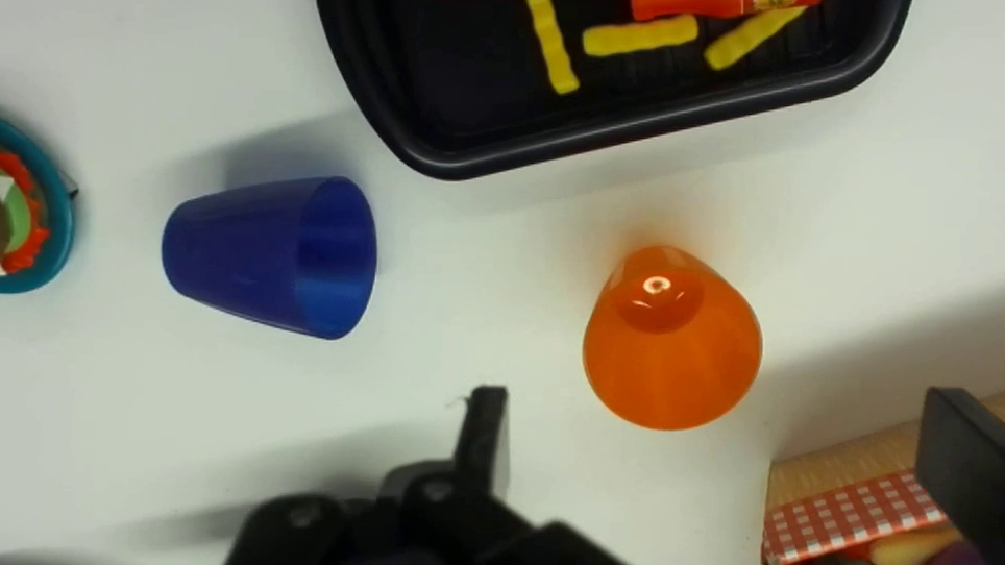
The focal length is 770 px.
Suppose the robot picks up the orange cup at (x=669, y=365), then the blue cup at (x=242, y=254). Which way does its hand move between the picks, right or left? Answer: left
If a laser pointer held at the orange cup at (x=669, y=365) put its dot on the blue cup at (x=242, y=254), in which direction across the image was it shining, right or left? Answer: left
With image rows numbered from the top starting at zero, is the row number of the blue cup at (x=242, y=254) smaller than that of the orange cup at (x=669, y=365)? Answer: yes
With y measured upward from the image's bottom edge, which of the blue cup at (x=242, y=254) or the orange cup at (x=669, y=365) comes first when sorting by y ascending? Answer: the orange cup
